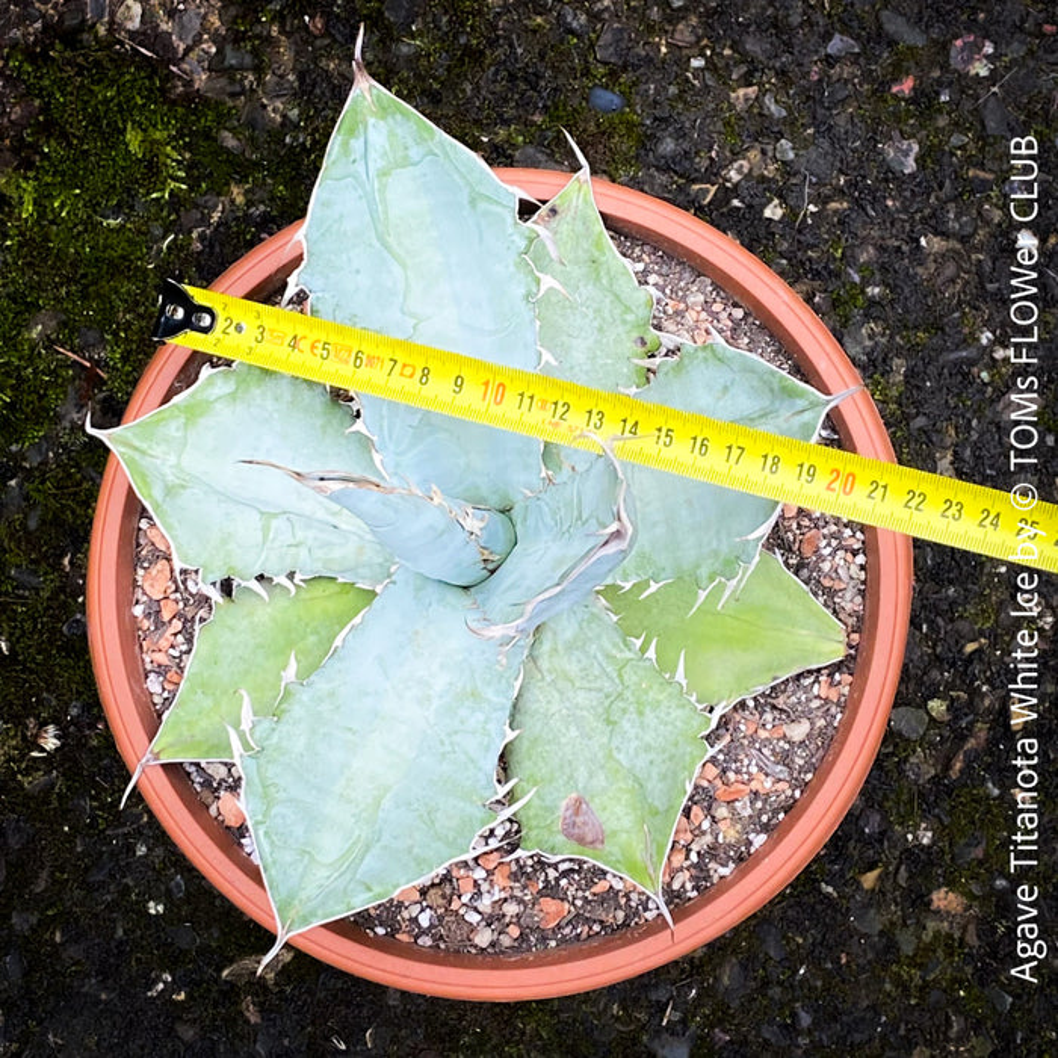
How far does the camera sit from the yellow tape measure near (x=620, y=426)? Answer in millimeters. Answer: 461 millimeters
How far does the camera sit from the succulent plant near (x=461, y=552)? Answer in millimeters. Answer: 429 millimeters
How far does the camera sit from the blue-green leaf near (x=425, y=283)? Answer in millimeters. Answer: 449 millimeters
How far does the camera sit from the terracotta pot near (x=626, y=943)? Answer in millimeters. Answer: 516 millimeters
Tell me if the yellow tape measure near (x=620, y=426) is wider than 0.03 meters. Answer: No
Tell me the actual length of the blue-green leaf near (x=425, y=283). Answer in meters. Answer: 0.122 meters
